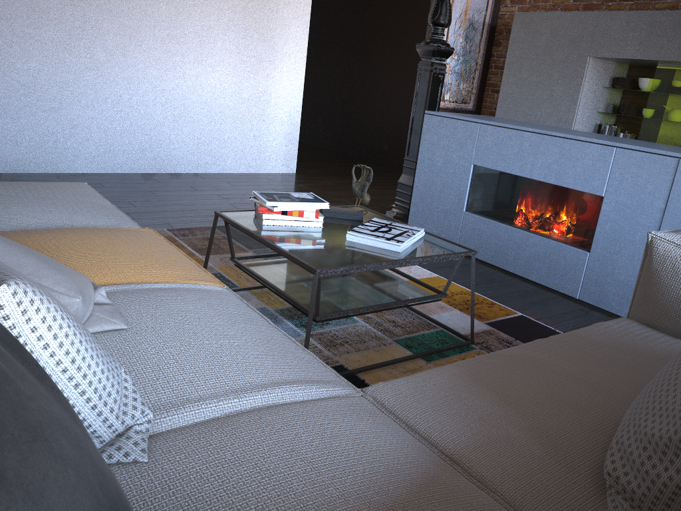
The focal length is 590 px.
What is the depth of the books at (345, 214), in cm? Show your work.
Edges: (323, 210), (364, 214)
Real span ≈ 18.4 cm
Apparent span = √((364 − 323)² + (214 − 210)²) = 41 px
Distance = focal length × real span ÷ apparent span = 590 × 18.4 ÷ 41 = 264.8 cm
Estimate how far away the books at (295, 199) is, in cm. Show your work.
Edges: (255, 200), (328, 202)
Real span ≈ 29.6 cm
Apparent span = √((328 − 255)² + (202 − 200)²) = 73 px
Distance = focal length × real span ÷ apparent span = 590 × 29.6 ÷ 73 = 239.2 cm
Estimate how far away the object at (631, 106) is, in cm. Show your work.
Edges: (620, 108), (640, 106)
Real span ≈ 19.6 cm
Apparent span = √((640 − 620)² + (108 − 106)²) = 20 px
Distance = focal length × real span ÷ apparent span = 590 × 19.6 ÷ 20 = 578.2 cm
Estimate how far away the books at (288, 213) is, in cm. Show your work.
Edges: (256, 208), (320, 215)
Real span ≈ 26.2 cm
Apparent span = √((320 − 256)² + (215 − 208)²) = 64 px
Distance = focal length × real span ÷ apparent span = 590 × 26.2 ÷ 64 = 241.5 cm
